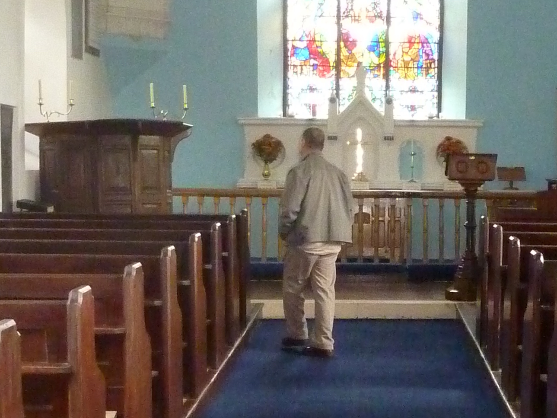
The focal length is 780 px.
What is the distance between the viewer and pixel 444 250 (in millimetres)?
8341

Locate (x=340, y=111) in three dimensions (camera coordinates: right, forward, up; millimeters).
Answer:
(710, 8793, 1109)

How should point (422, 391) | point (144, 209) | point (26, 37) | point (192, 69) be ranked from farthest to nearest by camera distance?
1. point (192, 69)
2. point (26, 37)
3. point (144, 209)
4. point (422, 391)

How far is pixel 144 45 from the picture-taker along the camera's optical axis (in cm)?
896

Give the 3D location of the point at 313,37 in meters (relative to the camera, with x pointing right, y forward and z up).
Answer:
(0.43, 9.44, 2.11)

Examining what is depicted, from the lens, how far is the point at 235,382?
4.56 m

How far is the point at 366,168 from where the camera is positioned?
28.9 ft

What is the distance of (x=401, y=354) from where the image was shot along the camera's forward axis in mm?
4992

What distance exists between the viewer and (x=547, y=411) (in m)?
3.09

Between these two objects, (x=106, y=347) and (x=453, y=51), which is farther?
(x=453, y=51)

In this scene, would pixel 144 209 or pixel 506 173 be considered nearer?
pixel 144 209

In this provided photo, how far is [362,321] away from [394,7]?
484cm

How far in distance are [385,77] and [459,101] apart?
39.1 inches

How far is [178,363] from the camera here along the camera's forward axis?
372 centimetres

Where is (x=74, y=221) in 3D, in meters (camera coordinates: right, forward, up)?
(-1.23, 4.99, -0.07)

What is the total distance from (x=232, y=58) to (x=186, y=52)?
52 cm

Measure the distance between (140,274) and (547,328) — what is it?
69.1 inches

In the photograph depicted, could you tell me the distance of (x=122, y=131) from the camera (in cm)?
573

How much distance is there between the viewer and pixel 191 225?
4.73 m

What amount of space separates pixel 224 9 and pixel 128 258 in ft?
19.7

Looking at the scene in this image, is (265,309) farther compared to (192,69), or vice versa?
(192,69)

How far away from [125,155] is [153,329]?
2.45 meters

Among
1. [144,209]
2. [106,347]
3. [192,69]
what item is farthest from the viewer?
[192,69]
